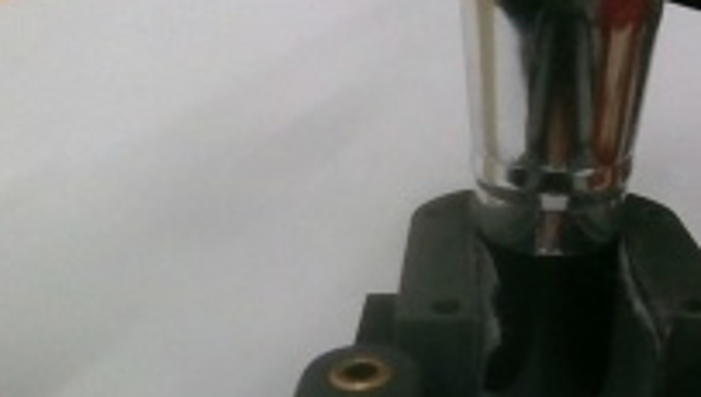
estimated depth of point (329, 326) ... 238 millimeters
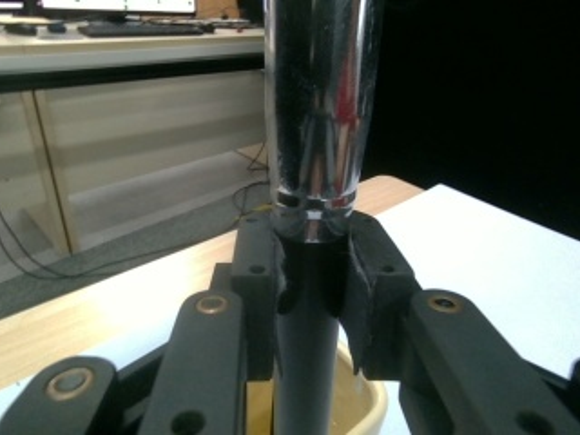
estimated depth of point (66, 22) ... 1387 millimeters
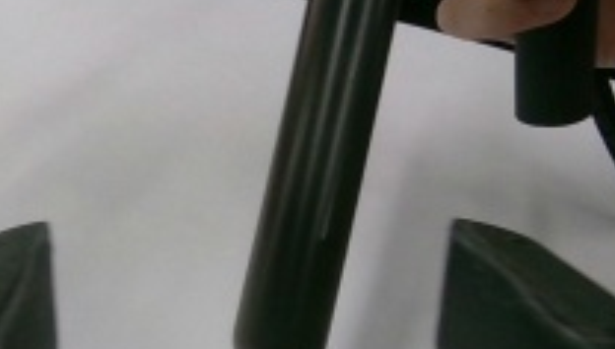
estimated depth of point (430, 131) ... 392 millimeters
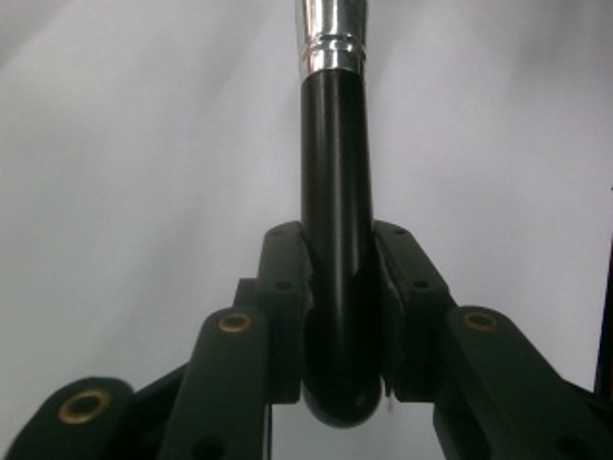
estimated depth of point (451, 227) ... 175 millimeters
